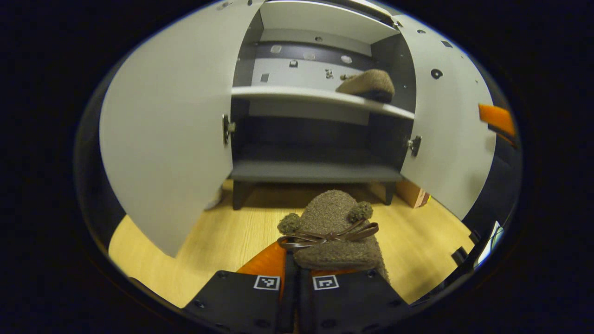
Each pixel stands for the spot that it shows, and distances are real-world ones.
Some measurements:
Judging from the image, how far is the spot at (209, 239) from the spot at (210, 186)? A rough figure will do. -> 170 mm.
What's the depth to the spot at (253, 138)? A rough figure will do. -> 590 mm.
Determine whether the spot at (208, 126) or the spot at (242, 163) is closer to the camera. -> The spot at (208, 126).
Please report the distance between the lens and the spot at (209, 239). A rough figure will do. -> 275 mm.
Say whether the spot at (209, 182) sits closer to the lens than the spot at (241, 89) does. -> Yes.
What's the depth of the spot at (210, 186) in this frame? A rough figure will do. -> 234 mm.
